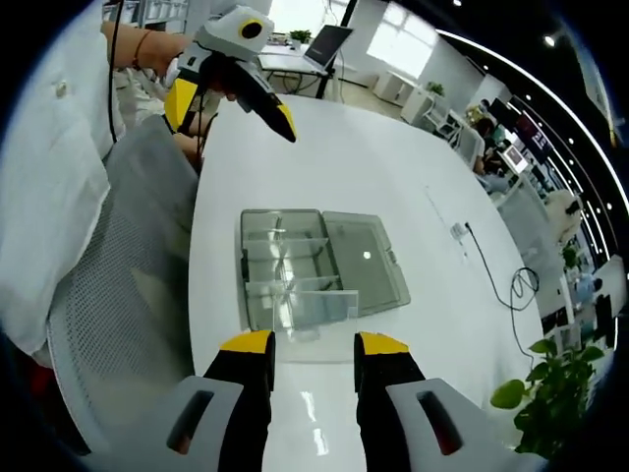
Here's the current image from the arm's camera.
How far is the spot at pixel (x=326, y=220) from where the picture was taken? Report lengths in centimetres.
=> Depth: 32.4cm.
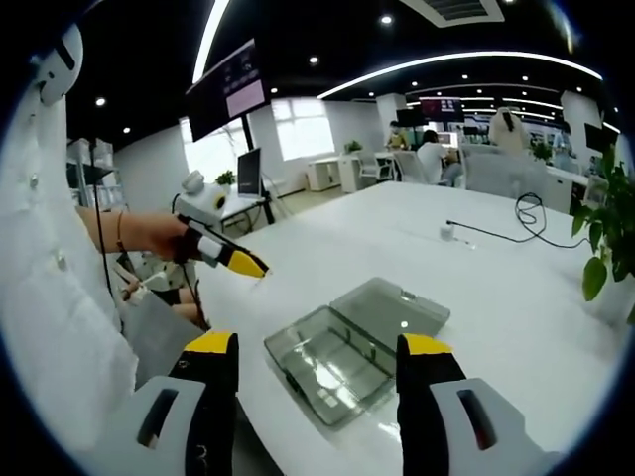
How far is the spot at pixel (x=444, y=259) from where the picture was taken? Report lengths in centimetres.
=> Depth: 43.2cm.
